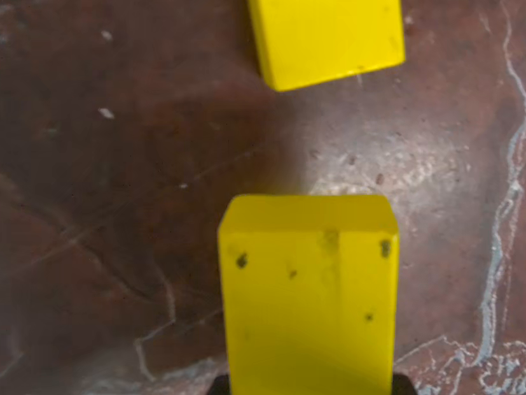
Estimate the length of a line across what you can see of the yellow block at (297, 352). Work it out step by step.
Physical size ≈ 2.9 cm
Edge pixels: (228, 352), (392, 352)
Size in the image = 392 - 228 = 164 px
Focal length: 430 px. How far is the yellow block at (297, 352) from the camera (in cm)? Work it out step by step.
Distance = focal length · physical size / size in the image = 430 · 2.9 / 164 = 7.6 cm
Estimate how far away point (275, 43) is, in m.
0.09
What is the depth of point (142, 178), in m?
0.10
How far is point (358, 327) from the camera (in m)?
0.07
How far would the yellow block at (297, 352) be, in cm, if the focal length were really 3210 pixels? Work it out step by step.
Distance = focal length · physical size / size in the image = 3210 · 2.9 / 164 = 56.8 cm
